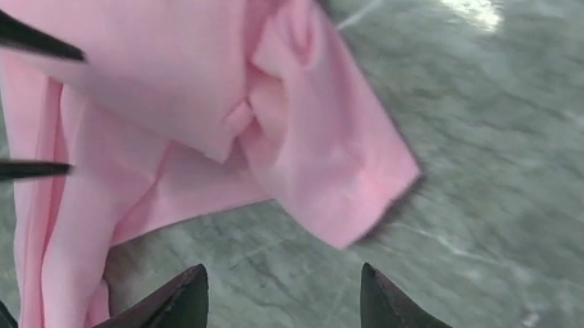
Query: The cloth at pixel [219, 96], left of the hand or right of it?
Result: Left.
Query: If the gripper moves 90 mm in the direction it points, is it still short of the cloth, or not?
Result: Yes.
